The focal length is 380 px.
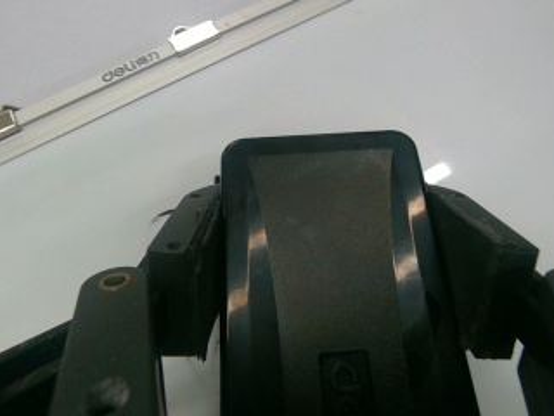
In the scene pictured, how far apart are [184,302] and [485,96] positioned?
0.135 meters

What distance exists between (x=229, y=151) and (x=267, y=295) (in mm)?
35

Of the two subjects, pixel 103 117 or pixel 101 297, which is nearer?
pixel 101 297

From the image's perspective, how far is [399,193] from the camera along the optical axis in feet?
0.273

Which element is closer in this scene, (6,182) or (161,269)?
(161,269)

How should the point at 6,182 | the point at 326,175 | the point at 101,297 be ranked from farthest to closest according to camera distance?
the point at 6,182
the point at 326,175
the point at 101,297

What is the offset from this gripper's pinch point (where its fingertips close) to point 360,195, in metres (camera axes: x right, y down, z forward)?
(0.007, -0.005, -0.029)

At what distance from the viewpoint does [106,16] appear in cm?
17.0

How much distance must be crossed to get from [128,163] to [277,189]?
72mm

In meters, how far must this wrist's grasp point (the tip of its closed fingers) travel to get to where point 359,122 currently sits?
0.047

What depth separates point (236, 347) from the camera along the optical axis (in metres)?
0.069

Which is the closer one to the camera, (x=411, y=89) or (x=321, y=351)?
(x=321, y=351)

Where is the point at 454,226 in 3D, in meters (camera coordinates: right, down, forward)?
(0.036, 0.004, 0.076)

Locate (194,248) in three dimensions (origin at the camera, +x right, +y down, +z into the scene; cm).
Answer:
(-1.4, 0.7, 6.6)

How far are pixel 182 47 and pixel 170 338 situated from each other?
114mm

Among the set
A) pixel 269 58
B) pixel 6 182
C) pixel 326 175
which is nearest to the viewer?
pixel 326 175

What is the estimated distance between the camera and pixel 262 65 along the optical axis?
0.482ft

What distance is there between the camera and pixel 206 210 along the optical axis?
0.080 meters

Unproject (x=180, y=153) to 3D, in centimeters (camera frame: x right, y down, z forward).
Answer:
(-3.4, -1.9, 13.3)

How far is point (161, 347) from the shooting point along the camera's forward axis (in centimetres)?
6.9

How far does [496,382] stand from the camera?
0.096 metres

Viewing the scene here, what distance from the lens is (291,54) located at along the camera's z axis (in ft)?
0.490

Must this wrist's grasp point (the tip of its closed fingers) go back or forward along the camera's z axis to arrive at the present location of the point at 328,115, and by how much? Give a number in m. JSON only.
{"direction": "forward", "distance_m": 0.028}

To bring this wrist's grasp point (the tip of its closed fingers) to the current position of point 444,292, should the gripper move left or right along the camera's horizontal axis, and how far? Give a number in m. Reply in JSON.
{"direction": "right", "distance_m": 0.022}

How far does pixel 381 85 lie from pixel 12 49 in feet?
0.519

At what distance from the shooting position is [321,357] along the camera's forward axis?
0.067m

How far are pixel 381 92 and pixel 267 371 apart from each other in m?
0.114
